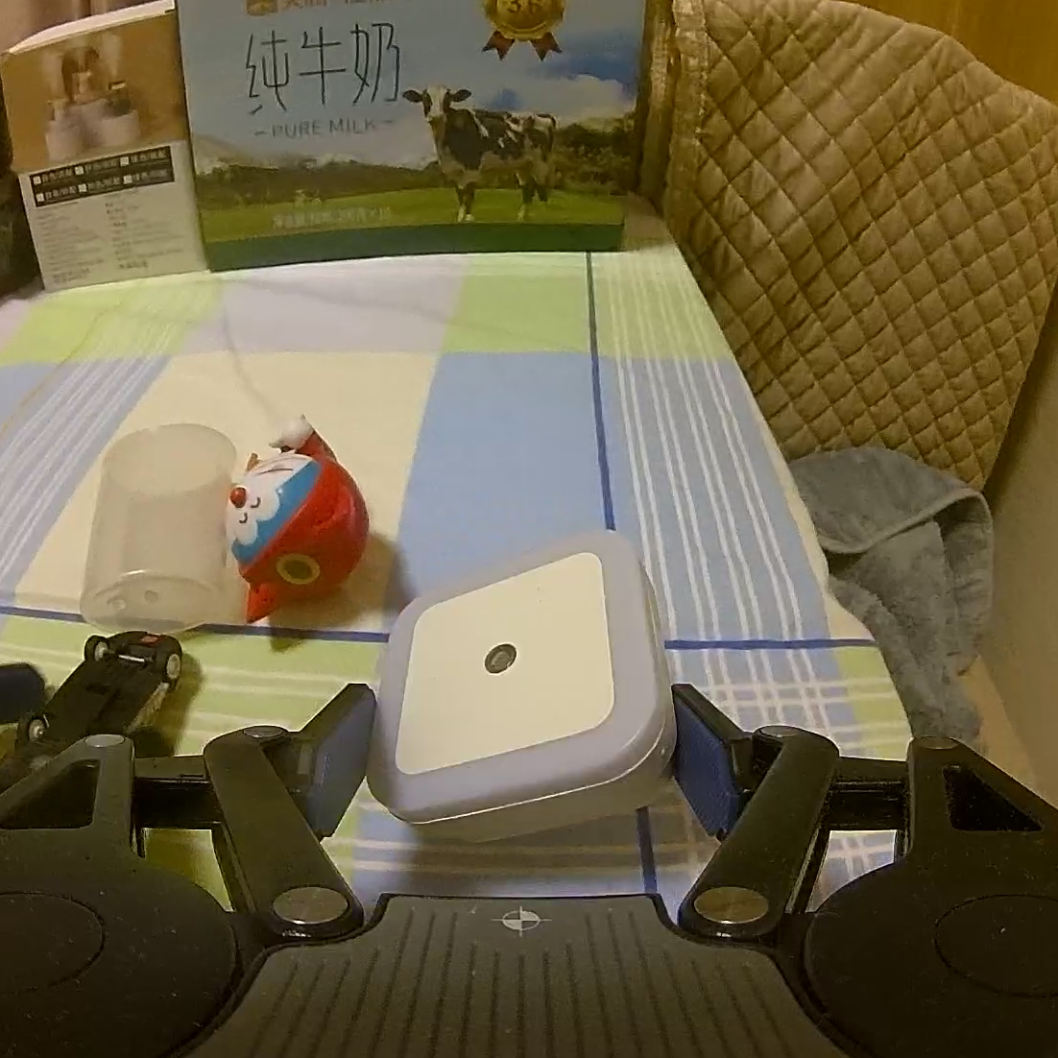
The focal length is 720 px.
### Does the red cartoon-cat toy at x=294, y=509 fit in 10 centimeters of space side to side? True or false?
True

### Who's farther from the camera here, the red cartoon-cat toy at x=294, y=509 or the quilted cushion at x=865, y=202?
The quilted cushion

